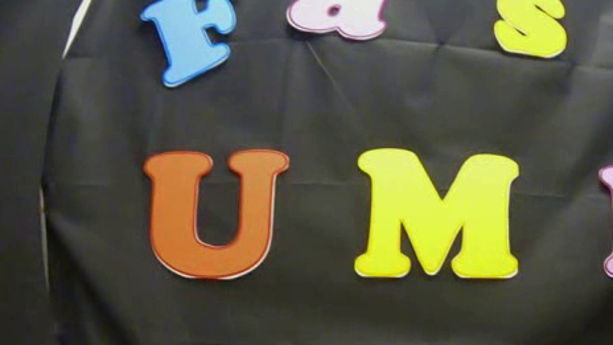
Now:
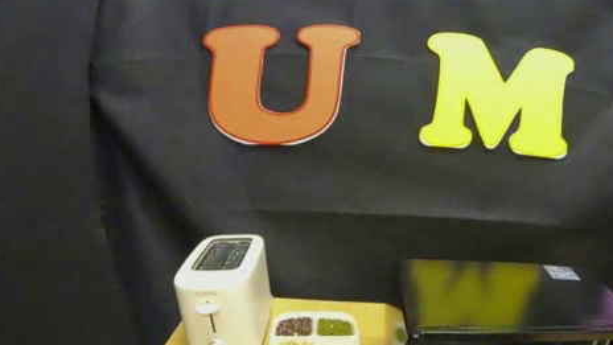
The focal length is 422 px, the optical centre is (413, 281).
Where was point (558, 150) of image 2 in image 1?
[507, 268]
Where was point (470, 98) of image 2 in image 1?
[406, 221]
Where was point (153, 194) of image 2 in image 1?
[106, 321]
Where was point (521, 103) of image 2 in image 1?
[462, 221]
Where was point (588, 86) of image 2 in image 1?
[536, 191]
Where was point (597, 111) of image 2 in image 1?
[549, 218]
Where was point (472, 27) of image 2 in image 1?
[404, 138]
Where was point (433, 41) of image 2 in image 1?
[364, 160]
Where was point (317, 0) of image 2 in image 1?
[248, 122]
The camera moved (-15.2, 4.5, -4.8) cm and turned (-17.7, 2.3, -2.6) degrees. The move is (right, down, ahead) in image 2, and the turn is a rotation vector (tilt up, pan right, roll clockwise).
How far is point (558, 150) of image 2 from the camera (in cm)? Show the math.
In image 1: (507, 268)
Lens distortion: too large to triangulate
Estimated depth ~ 86.5 cm
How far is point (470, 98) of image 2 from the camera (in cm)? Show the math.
In image 1: (406, 221)
Lens distortion: too large to triangulate
Estimated depth ~ 79.3 cm
